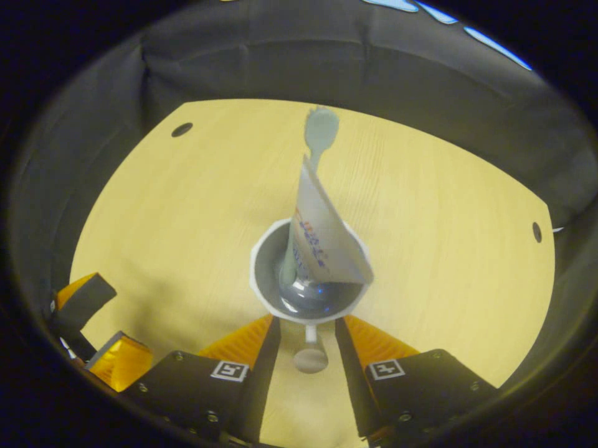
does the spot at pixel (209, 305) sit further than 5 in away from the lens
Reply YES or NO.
YES
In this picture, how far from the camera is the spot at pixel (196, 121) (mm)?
366
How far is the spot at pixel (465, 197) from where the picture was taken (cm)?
23.8
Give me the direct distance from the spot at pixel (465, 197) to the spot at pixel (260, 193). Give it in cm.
32.1
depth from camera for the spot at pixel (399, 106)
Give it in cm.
32.8
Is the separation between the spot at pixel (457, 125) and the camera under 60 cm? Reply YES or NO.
YES
